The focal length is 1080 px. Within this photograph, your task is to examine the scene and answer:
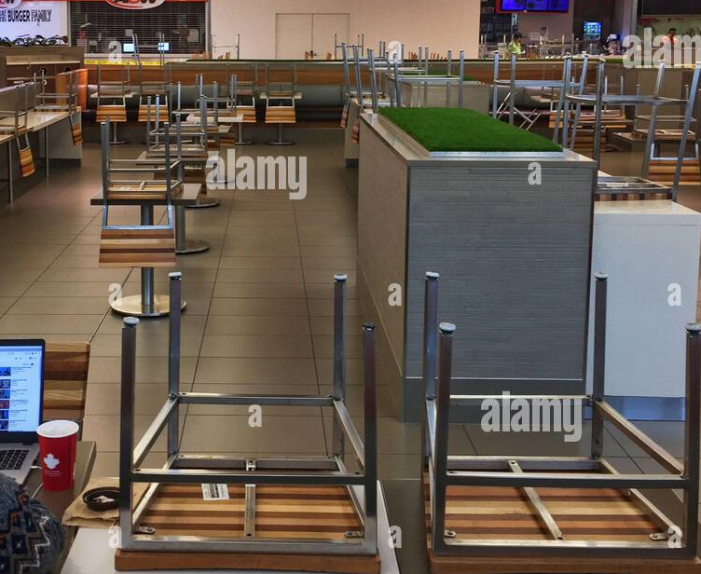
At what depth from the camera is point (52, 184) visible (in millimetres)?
11089

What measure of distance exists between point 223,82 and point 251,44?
209 inches

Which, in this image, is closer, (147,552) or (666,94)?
(147,552)

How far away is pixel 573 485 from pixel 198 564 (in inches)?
29.2

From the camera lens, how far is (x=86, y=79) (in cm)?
1513

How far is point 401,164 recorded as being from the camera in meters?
4.43

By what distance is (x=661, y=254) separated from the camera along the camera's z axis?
4.39 metres

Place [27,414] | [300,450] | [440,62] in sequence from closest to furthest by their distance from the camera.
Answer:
[27,414] < [300,450] < [440,62]

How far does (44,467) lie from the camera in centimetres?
224

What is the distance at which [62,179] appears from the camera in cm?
1148

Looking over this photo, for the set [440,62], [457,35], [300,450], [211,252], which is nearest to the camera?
[300,450]

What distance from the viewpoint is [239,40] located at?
19.2 metres

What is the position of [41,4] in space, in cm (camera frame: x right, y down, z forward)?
(-716, -656, 2414)

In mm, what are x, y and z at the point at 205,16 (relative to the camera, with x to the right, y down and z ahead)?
(-3426, -6422, 24999)

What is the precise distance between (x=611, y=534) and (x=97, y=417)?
102 inches

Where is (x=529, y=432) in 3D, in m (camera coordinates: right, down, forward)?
(0.70, 0.58, 4.41)

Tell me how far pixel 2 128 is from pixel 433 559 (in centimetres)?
848

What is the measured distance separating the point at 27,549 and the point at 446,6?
19113mm

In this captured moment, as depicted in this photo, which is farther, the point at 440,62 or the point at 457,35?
the point at 457,35

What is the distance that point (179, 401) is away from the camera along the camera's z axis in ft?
7.63

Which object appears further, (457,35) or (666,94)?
(457,35)

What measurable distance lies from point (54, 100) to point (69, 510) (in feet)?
43.1

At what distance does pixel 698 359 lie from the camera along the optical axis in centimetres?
214
